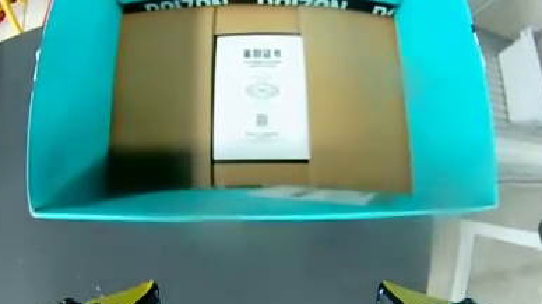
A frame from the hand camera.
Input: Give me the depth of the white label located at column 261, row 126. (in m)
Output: around 0.346 metres
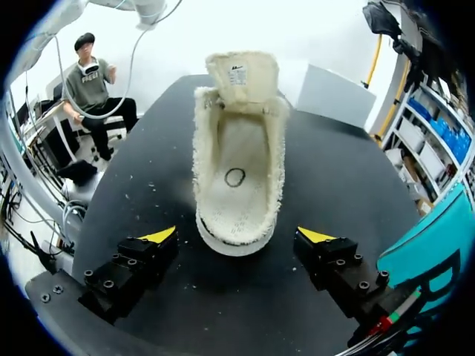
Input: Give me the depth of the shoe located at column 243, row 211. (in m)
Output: around 0.152 metres
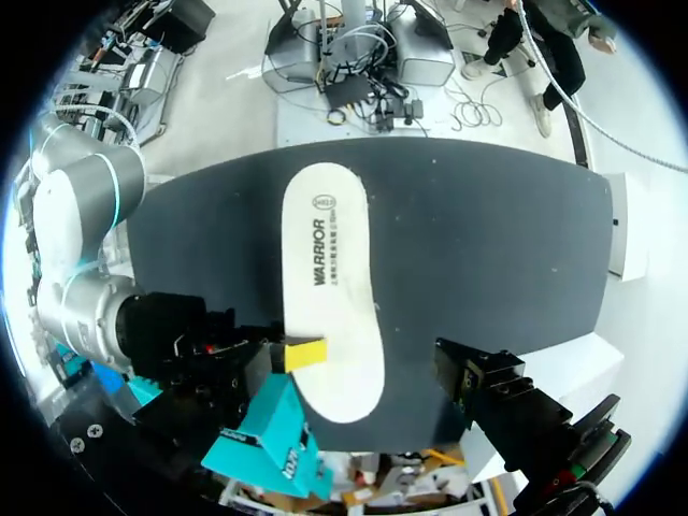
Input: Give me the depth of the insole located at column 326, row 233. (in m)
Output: around 0.170 metres
